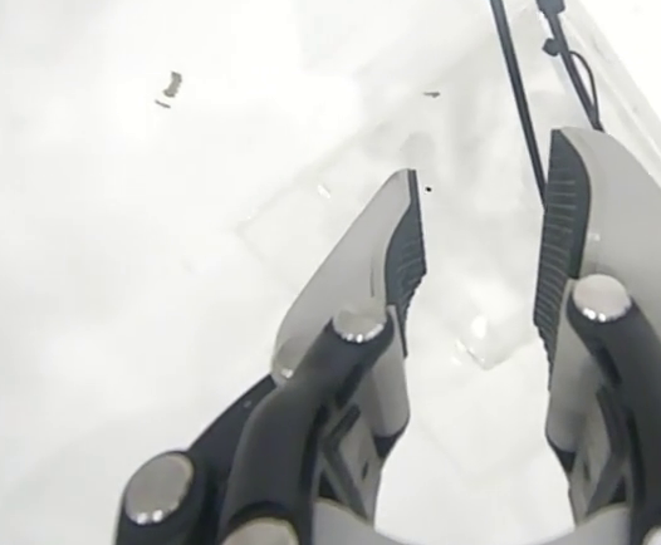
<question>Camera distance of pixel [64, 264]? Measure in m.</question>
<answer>0.211 metres</answer>
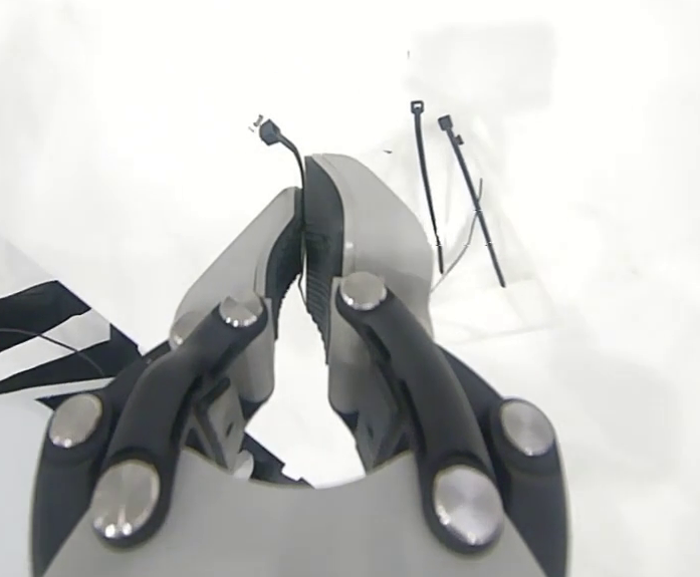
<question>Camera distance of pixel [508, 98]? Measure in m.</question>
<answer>0.187 metres</answer>
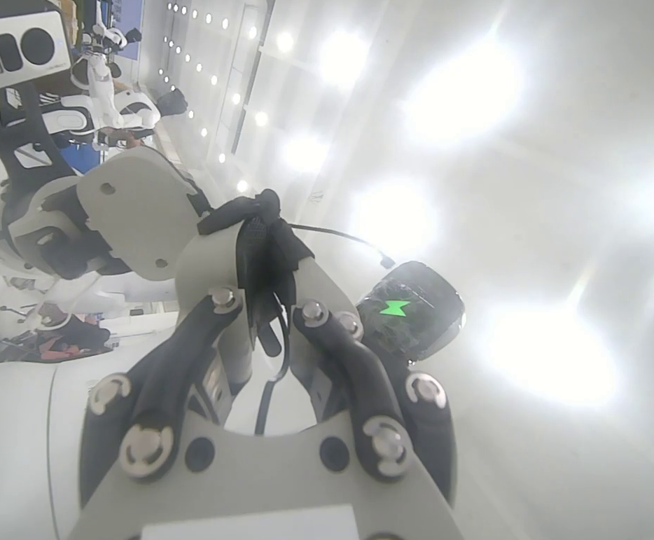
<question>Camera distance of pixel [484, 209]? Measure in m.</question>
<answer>3.999 metres</answer>
